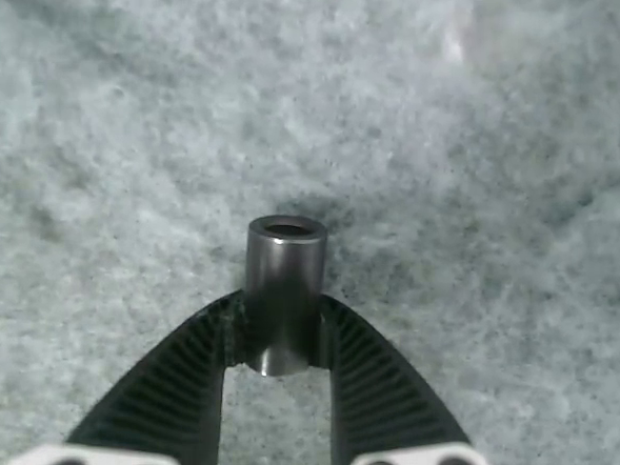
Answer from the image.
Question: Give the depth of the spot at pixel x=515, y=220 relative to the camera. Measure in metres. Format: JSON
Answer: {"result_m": 0.124}

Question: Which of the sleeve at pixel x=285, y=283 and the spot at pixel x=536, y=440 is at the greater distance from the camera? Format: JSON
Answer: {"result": "spot at pixel x=536, y=440"}

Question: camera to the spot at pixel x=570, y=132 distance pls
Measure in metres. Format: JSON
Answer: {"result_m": 0.119}

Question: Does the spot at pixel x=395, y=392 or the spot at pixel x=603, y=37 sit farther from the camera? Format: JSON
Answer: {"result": "spot at pixel x=603, y=37"}

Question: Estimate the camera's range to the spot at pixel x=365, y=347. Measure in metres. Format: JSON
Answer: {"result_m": 0.103}

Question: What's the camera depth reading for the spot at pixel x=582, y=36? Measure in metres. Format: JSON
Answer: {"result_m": 0.113}

